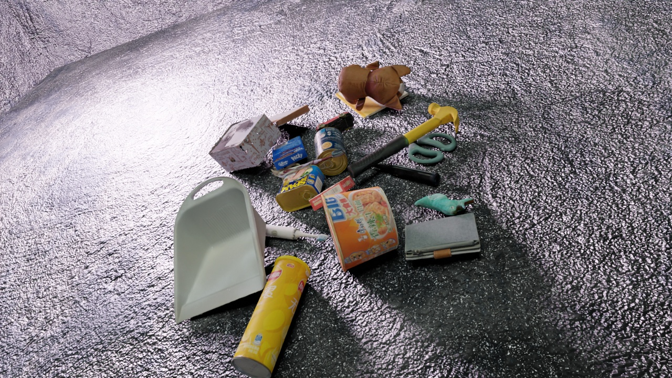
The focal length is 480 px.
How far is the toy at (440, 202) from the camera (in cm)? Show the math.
Opposite edges: (414, 204), (473, 201)
Actual span ≈ 11.5 cm
Span in the image = √((473 - 414)² + (204 - 201)²) = 59 px
Distance from the camera = focal length · actual span / span in the image = 480 · 11.5 / 59 = 93.6 cm
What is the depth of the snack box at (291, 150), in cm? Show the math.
Opposite edges: (272, 159), (304, 146)
Actual span ≈ 8.9 cm
Span in the image = √((304 - 272)² + (159 - 146)²) = 35 px
Distance from the camera = focal length · actual span / span in the image = 480 · 8.9 / 35 = 122.1 cm
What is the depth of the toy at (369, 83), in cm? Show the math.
Opposite edges: (339, 72), (410, 72)
Actual span ≈ 19.2 cm
Span in the image = 410 - 339 = 71 px
Distance from the camera = focal length · actual span / span in the image = 480 · 19.2 / 71 = 129.8 cm
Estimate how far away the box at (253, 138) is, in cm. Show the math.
Opposite edges: (209, 153), (308, 107)
Actual span ≈ 30.5 cm
Span in the image = √((308 - 209)² + (153 - 107)²) = 109 px
Distance from the camera = focal length · actual span / span in the image = 480 · 30.5 / 109 = 134.3 cm
